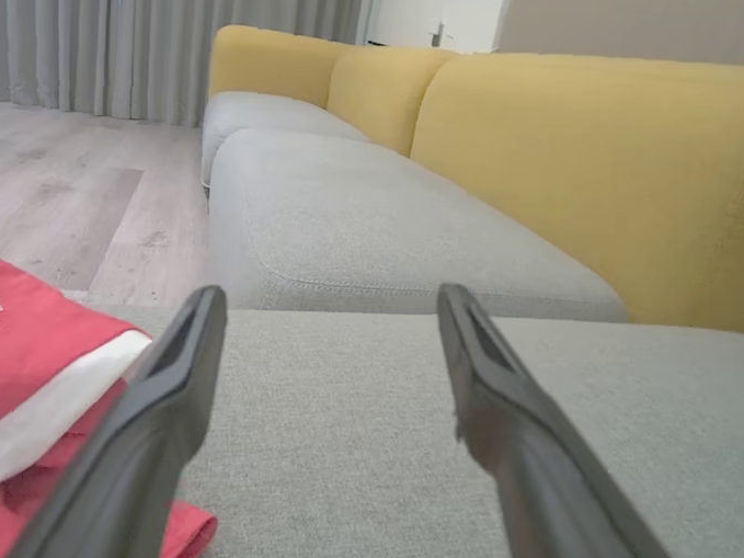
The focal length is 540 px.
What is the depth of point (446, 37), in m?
2.211
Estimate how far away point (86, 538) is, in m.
0.061
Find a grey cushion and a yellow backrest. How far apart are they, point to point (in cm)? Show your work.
Grey cushion: pixel (344, 228), depth: about 74.5 cm
Yellow backrest: pixel (700, 173), depth: about 72.6 cm
Difference across the image: about 49.5 cm
Depth difference = 74.5 - 72.6 = 1.9 cm
Total distance = sqrt(difference across the image^2 + depth difference^2) = sqrt(49.5^2 + 1.9^2) = 49.5 cm
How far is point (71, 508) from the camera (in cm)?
6.4
